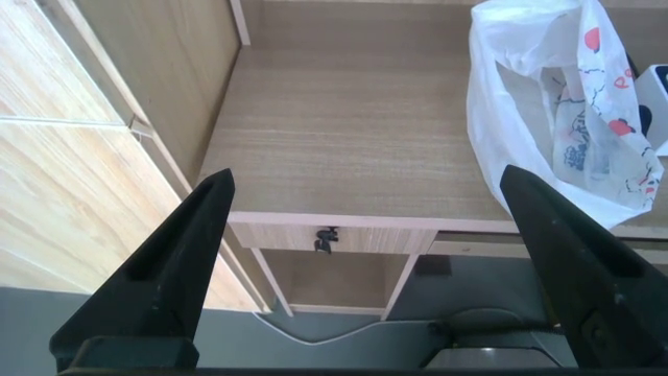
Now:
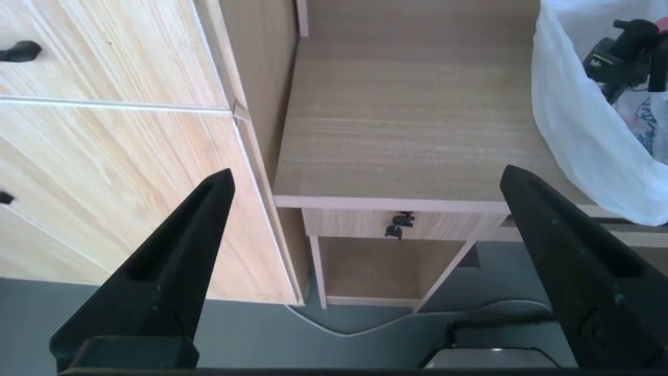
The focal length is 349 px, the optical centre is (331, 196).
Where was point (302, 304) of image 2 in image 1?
[268, 311]
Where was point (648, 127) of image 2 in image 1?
[583, 140]
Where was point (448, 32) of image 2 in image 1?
[394, 40]
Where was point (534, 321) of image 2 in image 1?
[504, 330]
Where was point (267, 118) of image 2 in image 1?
[192, 130]
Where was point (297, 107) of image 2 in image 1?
[227, 117]
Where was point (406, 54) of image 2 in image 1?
[347, 63]
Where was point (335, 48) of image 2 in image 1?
[276, 56]
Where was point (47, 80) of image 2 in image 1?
out of view
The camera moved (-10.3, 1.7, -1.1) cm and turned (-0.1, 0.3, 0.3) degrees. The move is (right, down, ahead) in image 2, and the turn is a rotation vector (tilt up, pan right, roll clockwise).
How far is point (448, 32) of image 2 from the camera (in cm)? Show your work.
Same point in image 1: (394, 40)
Lens distortion: small
Without the rotation = (394, 40) rotated by (0.1, -0.3, -0.3) degrees = (391, 39)
Shift in x = 391 - 448 = -57 px
Pixels from centre = 391 - 331 = 60 px
Depth = (focal length × move right - pixels from centre × move ahead) / shift = (349 × (-10.3) - 60 × (-1.1)) / (-57) = (-3594.7 - (-66)) / (-57) = -3528.7 / (-57) = 61.9 cm
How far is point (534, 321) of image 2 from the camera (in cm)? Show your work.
Same point in image 1: (504, 330)
Lens distortion: small
Without the rotation = (504, 330) rotated by (0.1, -0.3, -0.3) degrees = (502, 328)
Shift in x = 502 - 534 = -32 px
Pixels from centre = 502 - 331 = 171 px
Depth = (focal length × move right - pixels from centre × move ahead) / shift = (349 × (-10.3) - 171 × (-1.1)) / (-32) = (-3594.7 - (-188.1)) / (-32) = -3406.6 / (-32) = 106.5 cm
